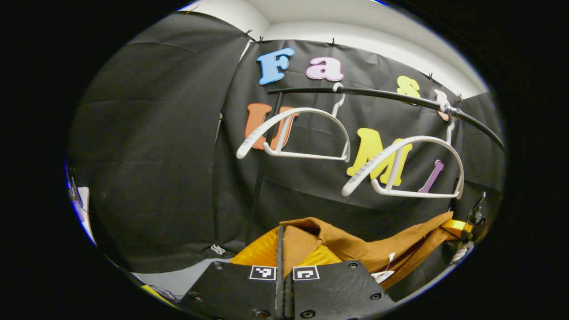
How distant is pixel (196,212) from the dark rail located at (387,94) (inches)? approx 42.6 inches
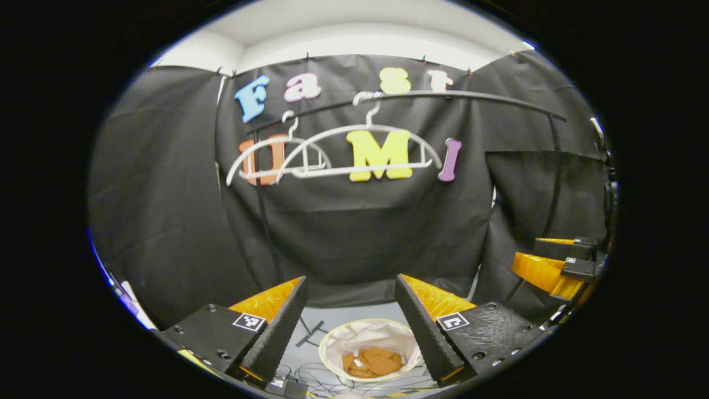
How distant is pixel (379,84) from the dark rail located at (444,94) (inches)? approx 27.3 inches
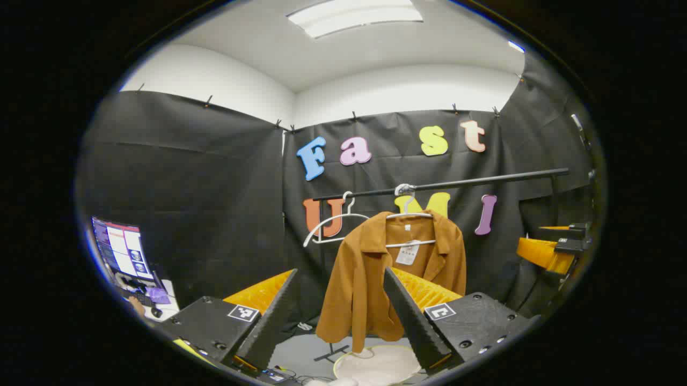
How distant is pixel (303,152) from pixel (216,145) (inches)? approx 26.1 inches
